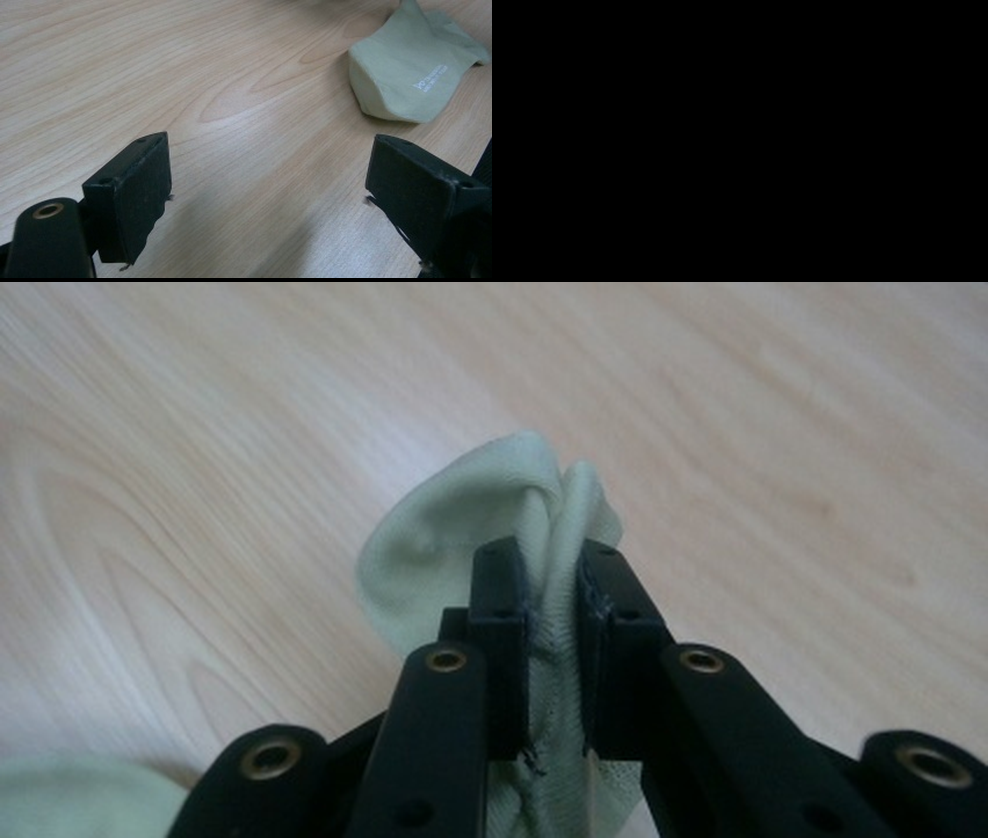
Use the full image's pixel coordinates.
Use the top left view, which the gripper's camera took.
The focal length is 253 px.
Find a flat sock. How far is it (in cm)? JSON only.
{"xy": [408, 72], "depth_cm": 19.4}
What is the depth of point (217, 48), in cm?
17.6
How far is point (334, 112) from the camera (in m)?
0.159
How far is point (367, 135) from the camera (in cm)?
15.3
